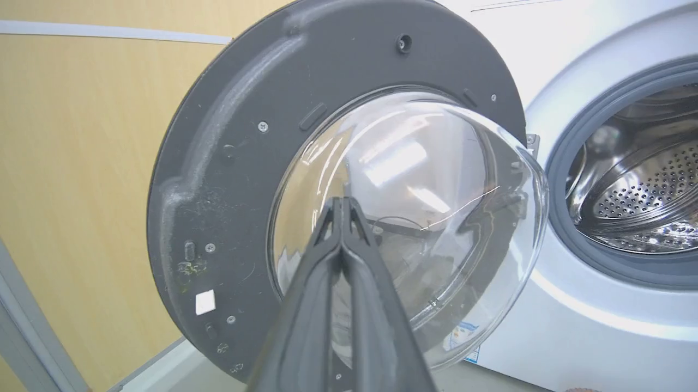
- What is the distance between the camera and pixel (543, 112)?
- About 38.7 cm.
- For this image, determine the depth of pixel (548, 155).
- Approximately 40.3 cm.
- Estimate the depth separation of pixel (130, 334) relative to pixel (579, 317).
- Roughly 11.5 cm.
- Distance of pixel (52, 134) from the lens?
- Estimated at 36.9 cm.
